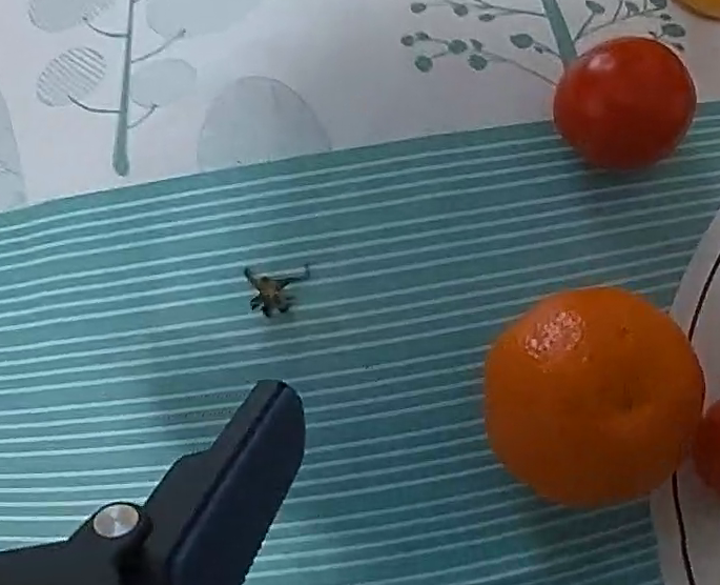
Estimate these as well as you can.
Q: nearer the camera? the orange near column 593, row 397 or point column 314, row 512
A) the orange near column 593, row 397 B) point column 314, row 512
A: A) the orange near column 593, row 397
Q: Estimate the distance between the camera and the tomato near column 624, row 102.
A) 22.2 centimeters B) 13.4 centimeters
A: B) 13.4 centimeters
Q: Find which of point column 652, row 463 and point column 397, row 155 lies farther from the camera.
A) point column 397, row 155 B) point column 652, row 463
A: A) point column 397, row 155
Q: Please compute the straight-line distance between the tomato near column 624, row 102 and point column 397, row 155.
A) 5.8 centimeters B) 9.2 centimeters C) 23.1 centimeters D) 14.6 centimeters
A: A) 5.8 centimeters
